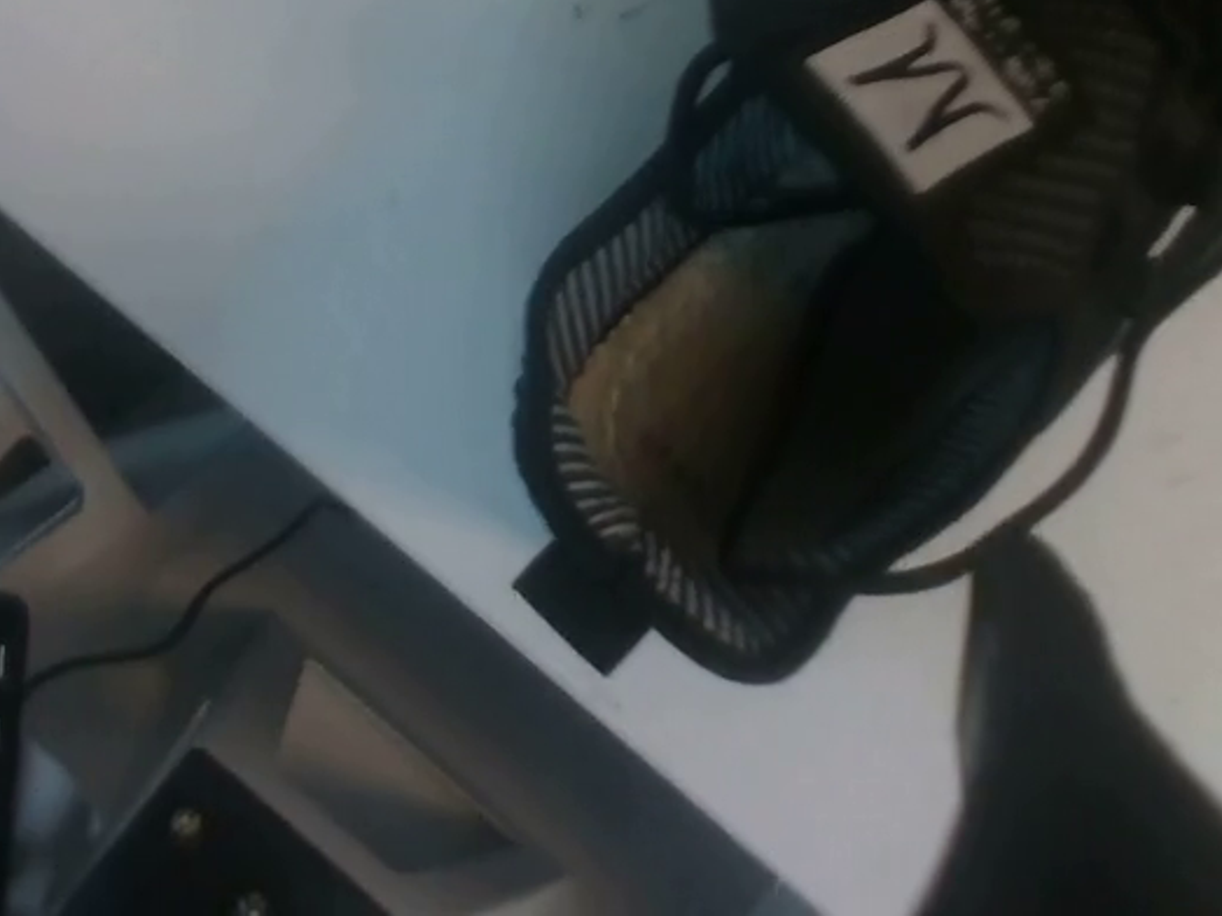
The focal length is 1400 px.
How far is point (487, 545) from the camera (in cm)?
32.1
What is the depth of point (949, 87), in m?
0.222
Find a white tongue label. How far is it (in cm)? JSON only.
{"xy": [914, 75], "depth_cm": 22.1}
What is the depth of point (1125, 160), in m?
0.229
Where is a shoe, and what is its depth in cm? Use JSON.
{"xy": [970, 139], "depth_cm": 22.2}
